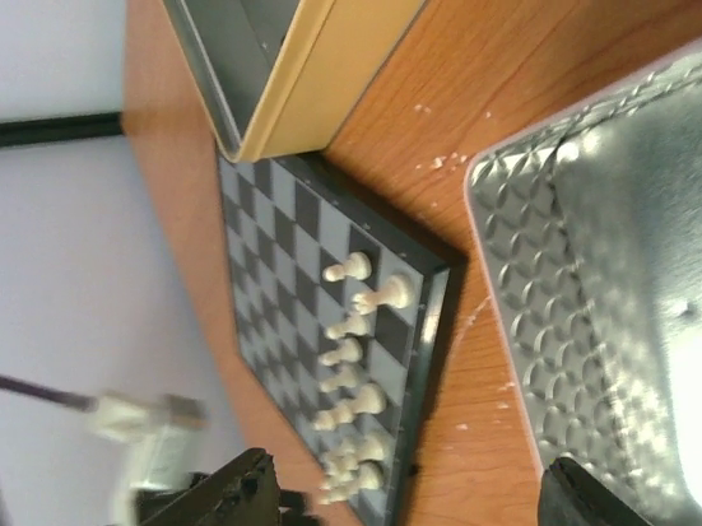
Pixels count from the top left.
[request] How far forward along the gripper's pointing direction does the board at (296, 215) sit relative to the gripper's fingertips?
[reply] about 252 mm
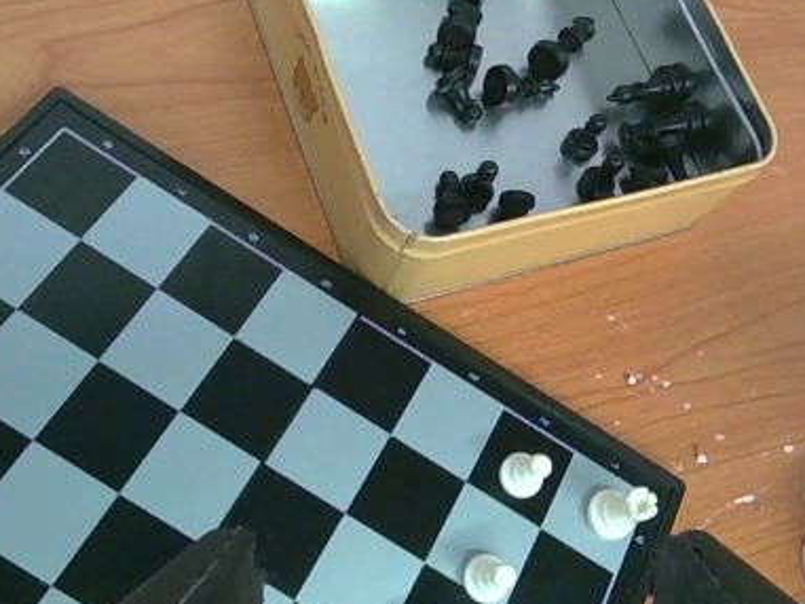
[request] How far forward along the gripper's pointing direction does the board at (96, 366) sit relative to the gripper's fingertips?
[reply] about 162 mm
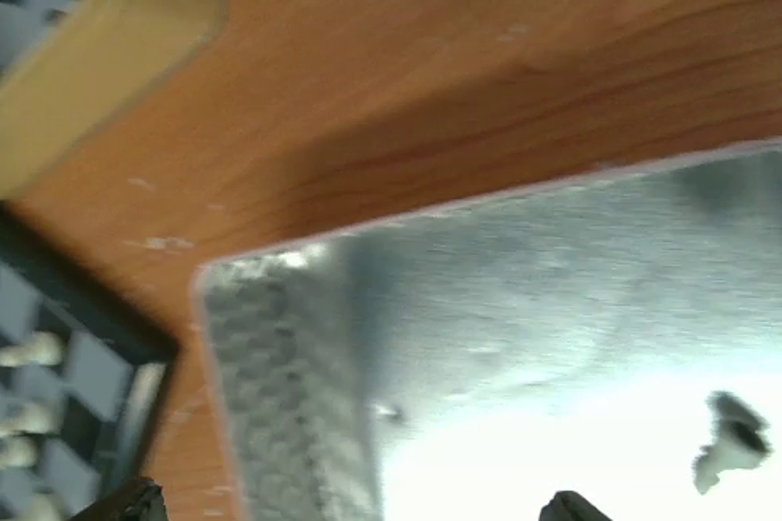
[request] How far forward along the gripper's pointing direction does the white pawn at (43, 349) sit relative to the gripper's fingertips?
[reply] about 169 mm
